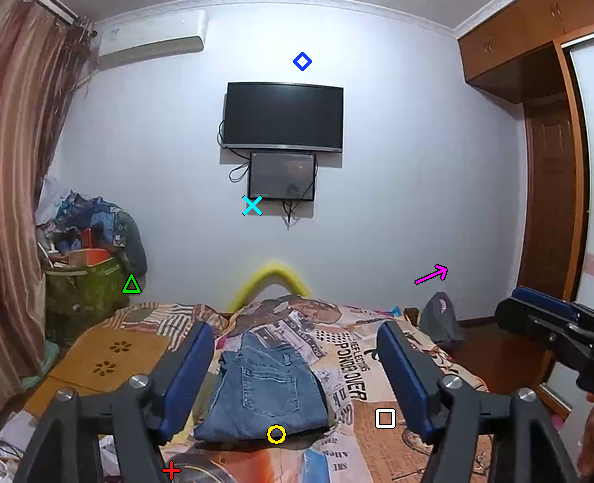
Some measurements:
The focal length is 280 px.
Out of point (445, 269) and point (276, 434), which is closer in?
point (276, 434)
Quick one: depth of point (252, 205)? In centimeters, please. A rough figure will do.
167
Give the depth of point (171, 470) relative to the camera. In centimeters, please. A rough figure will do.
29
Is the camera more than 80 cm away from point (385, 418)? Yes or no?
No.
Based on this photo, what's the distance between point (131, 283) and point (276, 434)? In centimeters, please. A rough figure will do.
166
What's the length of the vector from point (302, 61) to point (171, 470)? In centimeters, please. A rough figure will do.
199
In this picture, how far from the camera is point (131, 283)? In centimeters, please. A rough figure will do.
164
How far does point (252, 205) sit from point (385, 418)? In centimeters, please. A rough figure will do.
141
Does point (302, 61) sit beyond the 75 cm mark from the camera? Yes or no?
Yes.
